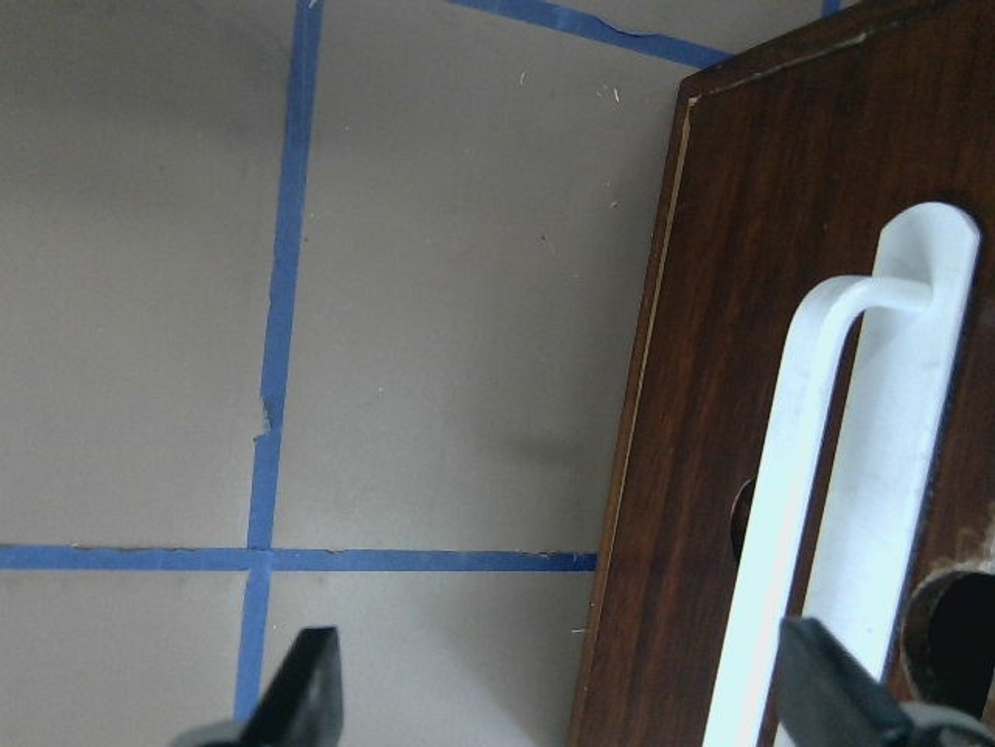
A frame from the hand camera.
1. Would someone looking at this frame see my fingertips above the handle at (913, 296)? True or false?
False
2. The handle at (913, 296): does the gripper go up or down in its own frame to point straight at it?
Up
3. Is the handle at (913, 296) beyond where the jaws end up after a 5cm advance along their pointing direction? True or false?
False
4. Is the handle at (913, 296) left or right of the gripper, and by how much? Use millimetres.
Right 91mm
